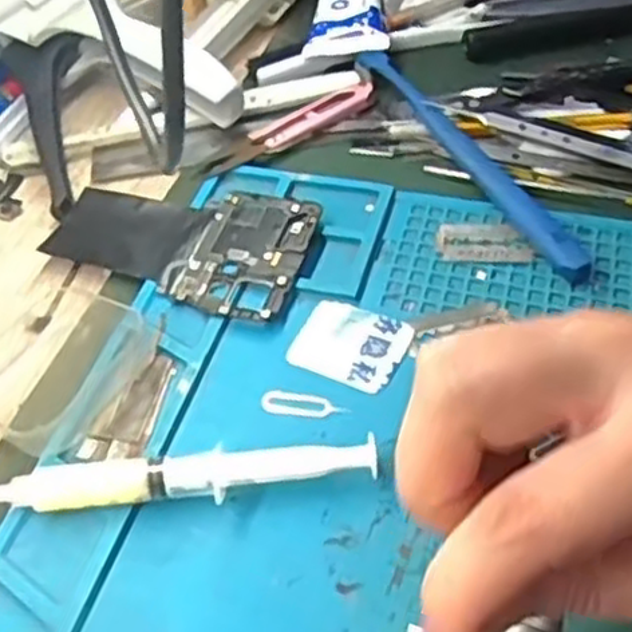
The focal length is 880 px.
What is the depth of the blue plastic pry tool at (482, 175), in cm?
40.3
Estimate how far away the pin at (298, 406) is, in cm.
31.7
